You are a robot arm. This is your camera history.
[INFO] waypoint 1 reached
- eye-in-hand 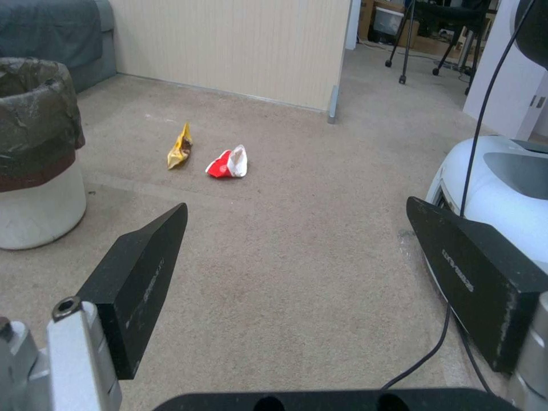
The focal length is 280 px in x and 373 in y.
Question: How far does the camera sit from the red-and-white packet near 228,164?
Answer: 922 mm.

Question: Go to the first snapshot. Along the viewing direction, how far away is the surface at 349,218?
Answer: 851 mm.

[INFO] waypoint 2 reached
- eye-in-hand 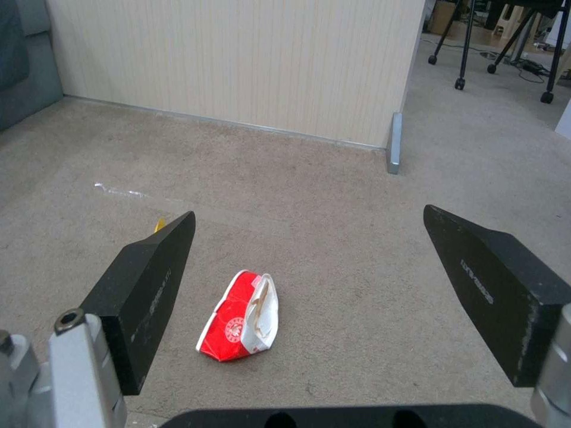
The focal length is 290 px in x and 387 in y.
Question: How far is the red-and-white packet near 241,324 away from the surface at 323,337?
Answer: 147 mm.

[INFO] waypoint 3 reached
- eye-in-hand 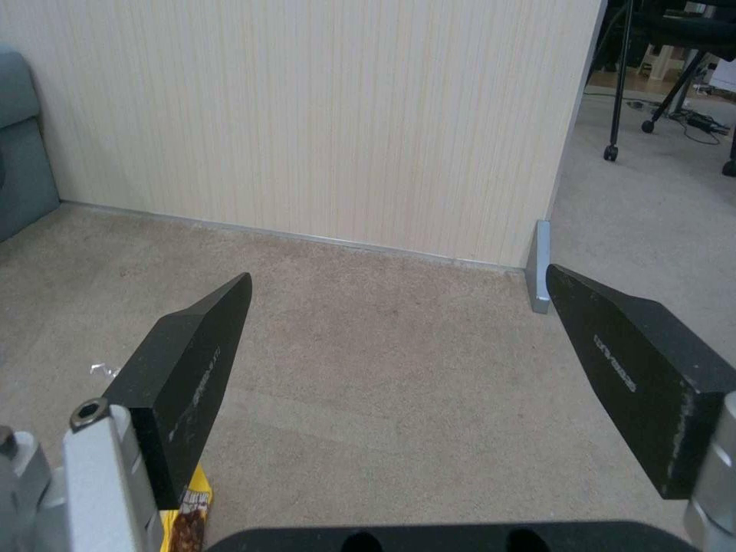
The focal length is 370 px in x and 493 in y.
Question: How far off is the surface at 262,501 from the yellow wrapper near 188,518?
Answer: 88 mm.

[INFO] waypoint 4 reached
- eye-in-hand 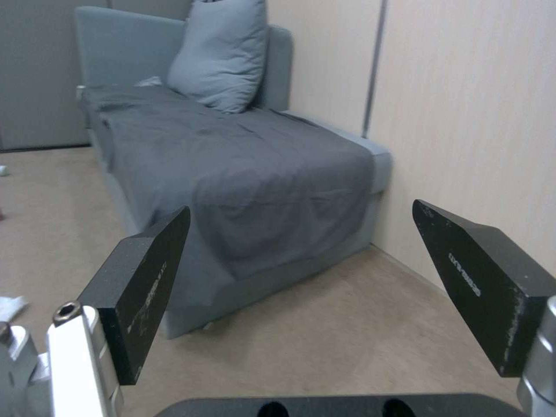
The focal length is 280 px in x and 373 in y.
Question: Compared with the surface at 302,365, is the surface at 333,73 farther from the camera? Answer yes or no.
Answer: Yes.

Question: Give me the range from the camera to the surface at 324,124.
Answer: 1104 mm.

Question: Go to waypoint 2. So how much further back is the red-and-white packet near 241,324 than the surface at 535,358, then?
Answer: 410 mm.

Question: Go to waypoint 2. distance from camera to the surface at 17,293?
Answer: 511 mm.

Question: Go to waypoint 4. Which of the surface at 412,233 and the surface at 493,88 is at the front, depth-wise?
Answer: The surface at 493,88.

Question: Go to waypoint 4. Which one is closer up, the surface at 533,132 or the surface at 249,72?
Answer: The surface at 533,132.

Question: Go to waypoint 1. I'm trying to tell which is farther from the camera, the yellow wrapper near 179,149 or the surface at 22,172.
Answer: The yellow wrapper near 179,149.

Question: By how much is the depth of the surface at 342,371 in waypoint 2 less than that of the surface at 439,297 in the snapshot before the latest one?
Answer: 359 mm.

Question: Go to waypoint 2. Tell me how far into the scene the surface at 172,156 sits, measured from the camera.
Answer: 883 mm.

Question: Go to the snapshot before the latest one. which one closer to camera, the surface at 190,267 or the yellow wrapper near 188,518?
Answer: The yellow wrapper near 188,518.

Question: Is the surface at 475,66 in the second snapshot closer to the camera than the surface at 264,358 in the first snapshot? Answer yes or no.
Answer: No.

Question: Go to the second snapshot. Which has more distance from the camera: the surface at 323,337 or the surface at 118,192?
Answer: The surface at 118,192.

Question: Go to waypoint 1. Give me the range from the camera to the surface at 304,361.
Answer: 512 mm.

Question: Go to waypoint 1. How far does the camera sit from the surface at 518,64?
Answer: 1469 mm.

